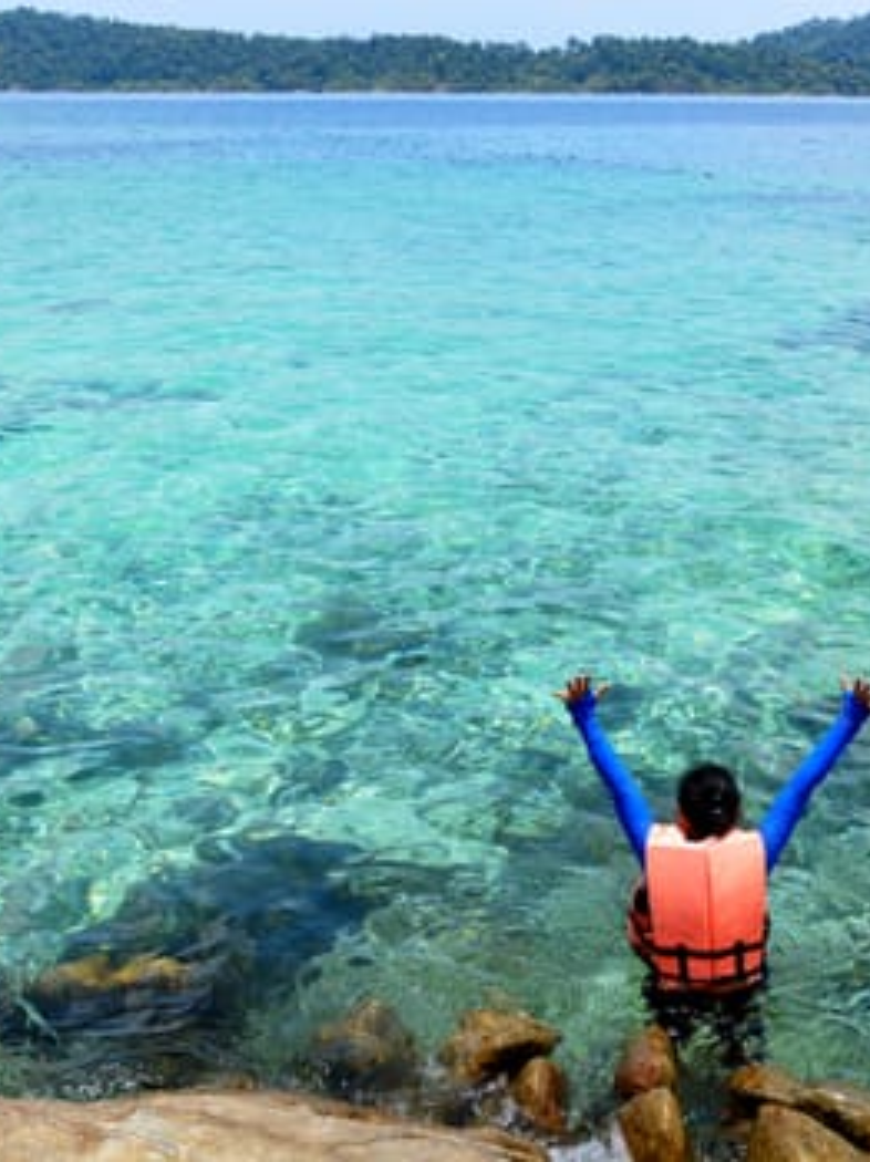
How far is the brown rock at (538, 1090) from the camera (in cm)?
572.9
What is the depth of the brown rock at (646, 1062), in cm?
581.6
